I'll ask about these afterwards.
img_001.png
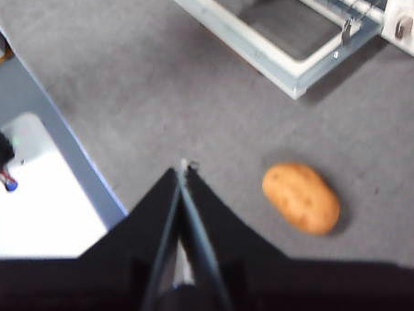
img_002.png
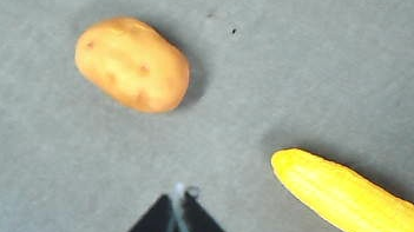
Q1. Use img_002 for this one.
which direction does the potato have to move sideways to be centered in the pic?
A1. Right

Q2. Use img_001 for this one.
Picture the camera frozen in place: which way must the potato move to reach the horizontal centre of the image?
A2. Left

